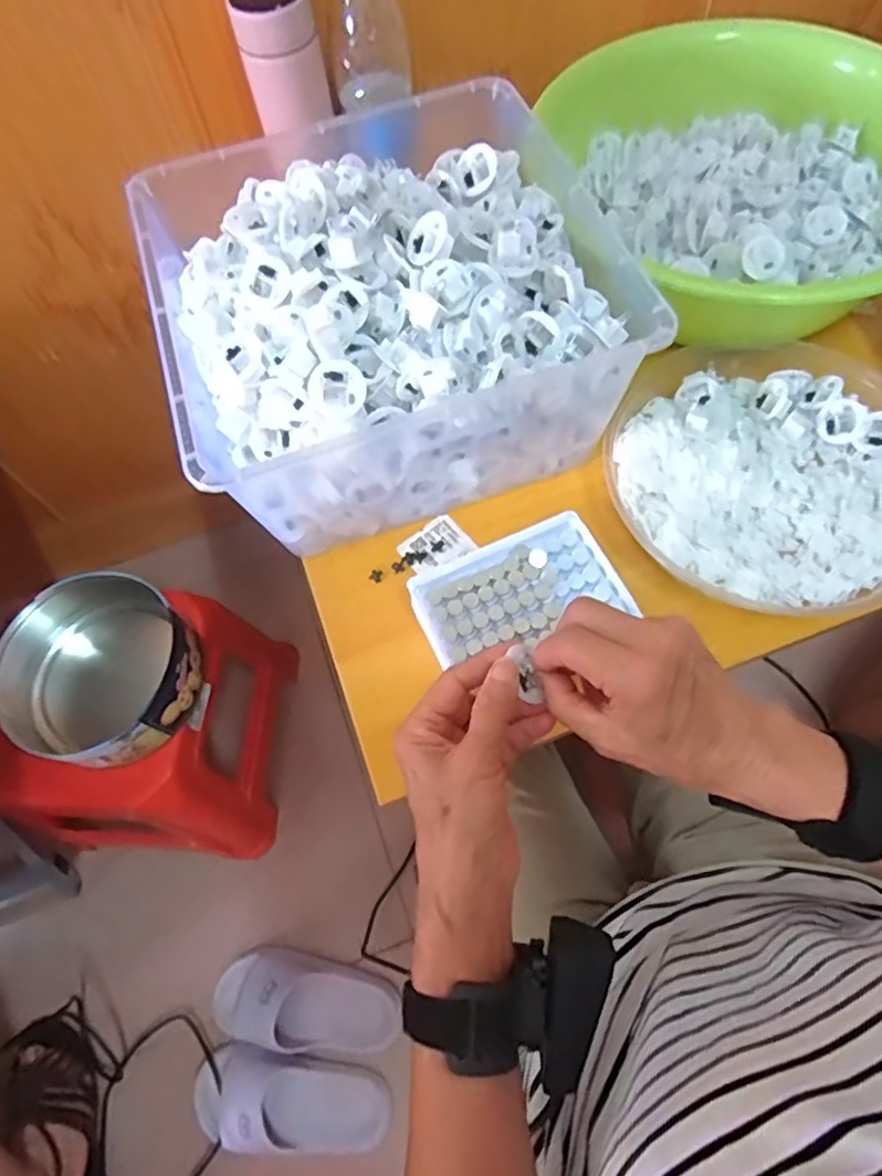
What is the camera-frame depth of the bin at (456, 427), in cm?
48.0
